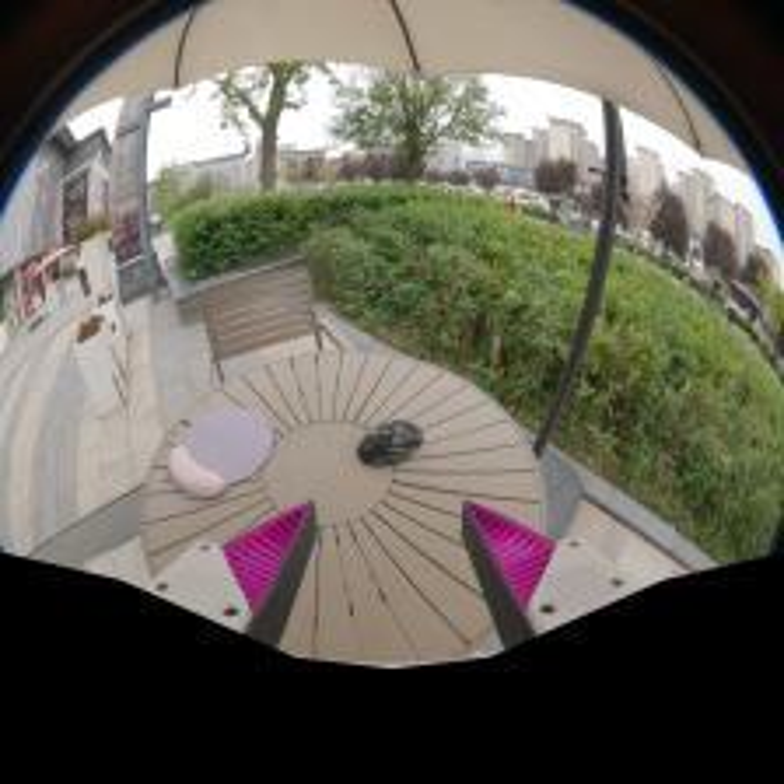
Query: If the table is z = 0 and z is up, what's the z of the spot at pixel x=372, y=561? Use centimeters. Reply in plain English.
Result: It's 0.0 cm up.
